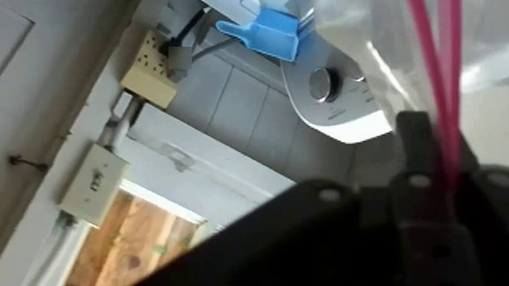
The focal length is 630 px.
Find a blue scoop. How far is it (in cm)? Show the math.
Pixel: (269, 33)
Opposite edges: (252, 50), (266, 7)
Size in the image = √((266 - 252)² + (50 - 7)²) = 45 px
Physical size ≈ 6.8 cm
Distance = focal length × physical size / size in the image = 630 × 6.8 / 45 = 95.2 cm
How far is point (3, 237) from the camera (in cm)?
92.2
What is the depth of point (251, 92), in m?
1.189
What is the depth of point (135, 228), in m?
1.033
